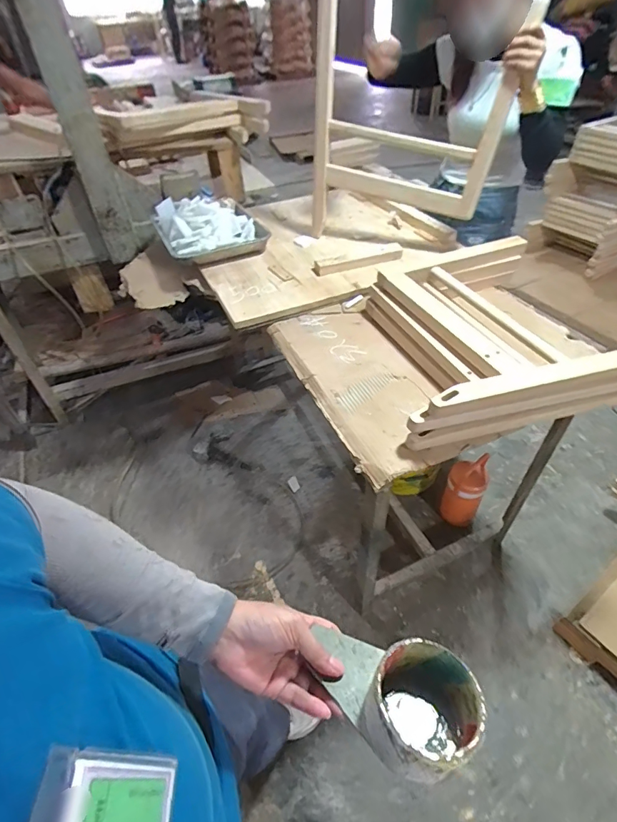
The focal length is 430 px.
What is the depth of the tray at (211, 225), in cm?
131.2
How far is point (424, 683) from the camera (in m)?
0.30
